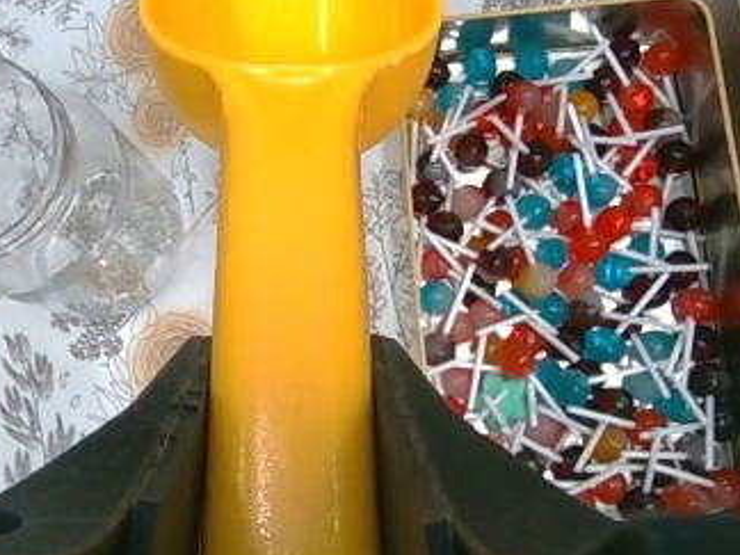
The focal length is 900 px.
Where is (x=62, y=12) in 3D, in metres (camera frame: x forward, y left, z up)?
(0.394, 0.140, 0.120)

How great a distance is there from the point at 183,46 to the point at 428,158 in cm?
20.0

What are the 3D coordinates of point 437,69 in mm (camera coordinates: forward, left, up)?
(363, -27, 84)

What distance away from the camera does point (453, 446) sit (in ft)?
0.327

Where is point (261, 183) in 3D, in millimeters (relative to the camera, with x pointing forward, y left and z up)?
(136, 17, 14)

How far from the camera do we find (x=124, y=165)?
29.1 centimetres

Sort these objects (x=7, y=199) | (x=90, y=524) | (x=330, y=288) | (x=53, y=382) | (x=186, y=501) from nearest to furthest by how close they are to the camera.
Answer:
(x=90, y=524) → (x=186, y=501) → (x=330, y=288) → (x=7, y=199) → (x=53, y=382)

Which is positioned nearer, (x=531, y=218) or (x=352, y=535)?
(x=352, y=535)

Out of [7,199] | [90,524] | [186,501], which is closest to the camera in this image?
[90,524]

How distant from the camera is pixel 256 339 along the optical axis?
0.122 metres

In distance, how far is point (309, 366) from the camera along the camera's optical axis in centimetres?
12.1

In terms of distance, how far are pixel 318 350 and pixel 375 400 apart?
0.011 metres

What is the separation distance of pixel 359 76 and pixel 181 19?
0.043 metres

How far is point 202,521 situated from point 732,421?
27.3 centimetres

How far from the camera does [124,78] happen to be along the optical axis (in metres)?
0.388

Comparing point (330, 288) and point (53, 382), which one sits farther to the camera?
point (53, 382)

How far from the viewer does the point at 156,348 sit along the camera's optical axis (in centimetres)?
36.9

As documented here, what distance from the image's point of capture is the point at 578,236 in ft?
1.152

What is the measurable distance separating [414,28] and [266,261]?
6.8cm

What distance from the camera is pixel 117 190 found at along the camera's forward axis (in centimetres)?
28.5

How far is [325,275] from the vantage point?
12.8 cm

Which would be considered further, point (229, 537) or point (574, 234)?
point (574, 234)

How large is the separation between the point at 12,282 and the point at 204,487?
18.4 centimetres
